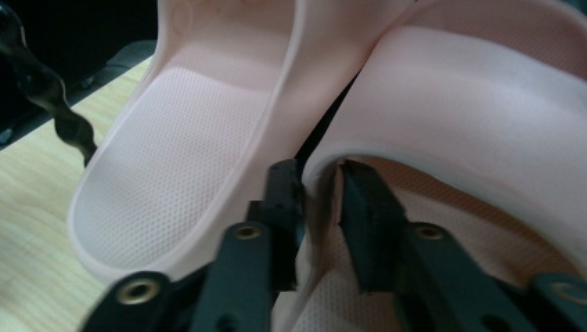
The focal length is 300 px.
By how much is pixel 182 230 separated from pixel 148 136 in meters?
0.061

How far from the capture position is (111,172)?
0.142 metres

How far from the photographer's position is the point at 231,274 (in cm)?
5.7

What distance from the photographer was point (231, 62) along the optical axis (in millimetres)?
173

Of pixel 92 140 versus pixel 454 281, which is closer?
pixel 454 281

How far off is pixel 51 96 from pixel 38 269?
20.0 centimetres

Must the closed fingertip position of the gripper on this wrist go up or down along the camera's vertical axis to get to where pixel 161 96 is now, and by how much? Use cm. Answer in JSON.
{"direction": "up", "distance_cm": 4.4}

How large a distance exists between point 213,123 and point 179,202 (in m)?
0.044

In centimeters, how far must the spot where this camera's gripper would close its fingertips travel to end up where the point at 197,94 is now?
9.1

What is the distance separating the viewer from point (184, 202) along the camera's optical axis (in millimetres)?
133

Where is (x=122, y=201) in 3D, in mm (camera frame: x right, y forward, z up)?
(-77, 135, -16)

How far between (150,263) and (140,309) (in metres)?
0.060

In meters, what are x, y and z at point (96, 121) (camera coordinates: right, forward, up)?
(-0.254, 0.386, 0.058)

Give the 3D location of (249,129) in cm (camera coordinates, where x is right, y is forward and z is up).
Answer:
(-2.2, 15.1, 1.8)

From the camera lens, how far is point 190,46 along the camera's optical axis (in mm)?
178

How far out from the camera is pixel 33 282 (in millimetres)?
252

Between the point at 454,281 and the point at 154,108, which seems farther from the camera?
the point at 154,108

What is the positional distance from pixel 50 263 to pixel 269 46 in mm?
268

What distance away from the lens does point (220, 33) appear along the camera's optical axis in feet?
0.589

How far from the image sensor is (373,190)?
0.083 metres

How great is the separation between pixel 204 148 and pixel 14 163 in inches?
13.23

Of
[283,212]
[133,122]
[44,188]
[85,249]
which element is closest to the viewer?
[283,212]

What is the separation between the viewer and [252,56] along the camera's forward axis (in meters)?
0.174

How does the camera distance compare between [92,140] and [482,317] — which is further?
[92,140]

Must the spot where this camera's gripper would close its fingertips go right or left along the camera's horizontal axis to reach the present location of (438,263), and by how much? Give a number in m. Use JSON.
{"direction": "right", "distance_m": 0.020}

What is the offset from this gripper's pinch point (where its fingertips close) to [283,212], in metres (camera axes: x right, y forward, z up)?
(-0.011, -0.036, -0.005)

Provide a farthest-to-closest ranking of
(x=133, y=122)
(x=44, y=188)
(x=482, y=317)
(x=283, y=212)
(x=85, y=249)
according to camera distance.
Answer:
1. (x=44, y=188)
2. (x=133, y=122)
3. (x=85, y=249)
4. (x=283, y=212)
5. (x=482, y=317)
